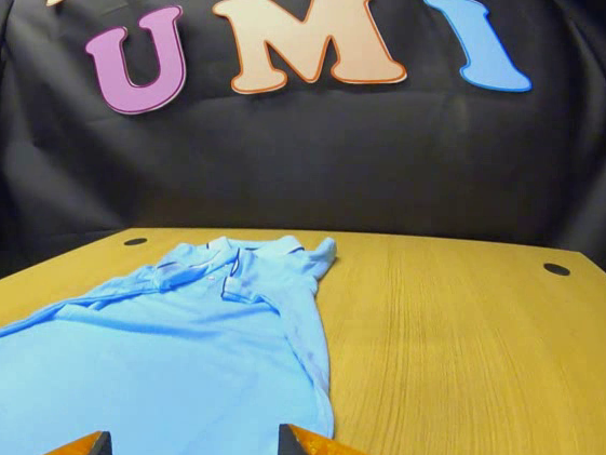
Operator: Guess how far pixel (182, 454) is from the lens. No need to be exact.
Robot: 171 mm.
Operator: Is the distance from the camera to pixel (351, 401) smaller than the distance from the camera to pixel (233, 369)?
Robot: Yes.
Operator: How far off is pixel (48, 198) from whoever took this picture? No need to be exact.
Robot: 802 mm.
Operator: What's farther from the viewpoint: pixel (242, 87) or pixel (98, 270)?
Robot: Pixel (242, 87).
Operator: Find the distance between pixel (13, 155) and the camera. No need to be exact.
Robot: 771 mm.
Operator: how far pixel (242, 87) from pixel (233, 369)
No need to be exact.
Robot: 653 mm.
